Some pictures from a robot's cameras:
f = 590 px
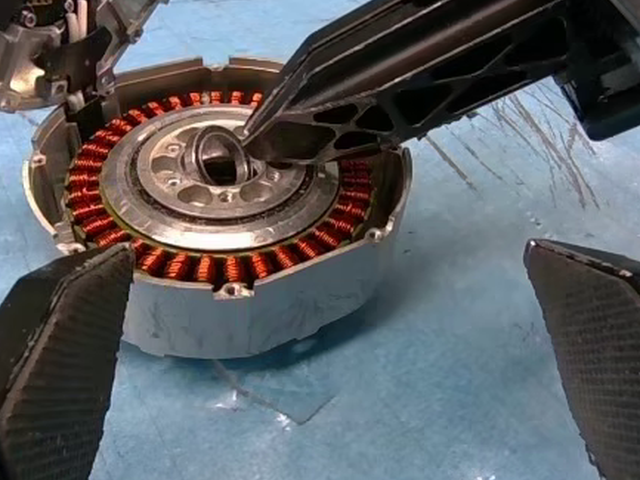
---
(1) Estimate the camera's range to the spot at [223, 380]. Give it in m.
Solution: Maybe 0.131 m.
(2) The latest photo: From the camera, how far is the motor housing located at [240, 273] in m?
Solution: Its depth is about 0.122 m.
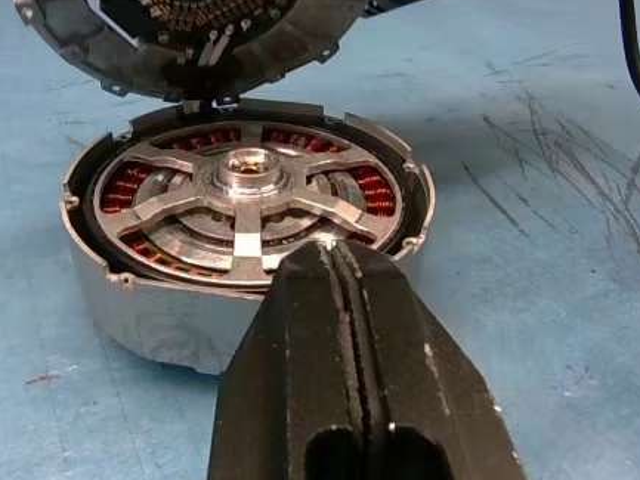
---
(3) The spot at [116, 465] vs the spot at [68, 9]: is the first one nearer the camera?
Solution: Yes
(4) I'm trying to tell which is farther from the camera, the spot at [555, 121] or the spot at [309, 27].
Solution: The spot at [555, 121] lies farther out.
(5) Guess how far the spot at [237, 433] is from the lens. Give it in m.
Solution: Close to 0.063 m.
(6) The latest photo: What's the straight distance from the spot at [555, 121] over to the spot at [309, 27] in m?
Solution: Around 0.152 m.
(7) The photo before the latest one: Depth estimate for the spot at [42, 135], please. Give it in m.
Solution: The camera is 0.134 m from the spot at [42, 135].
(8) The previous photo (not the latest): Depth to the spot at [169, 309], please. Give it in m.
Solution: It's roughly 0.114 m from the lens.
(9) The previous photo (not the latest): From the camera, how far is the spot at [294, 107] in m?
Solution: About 0.122 m from the camera.
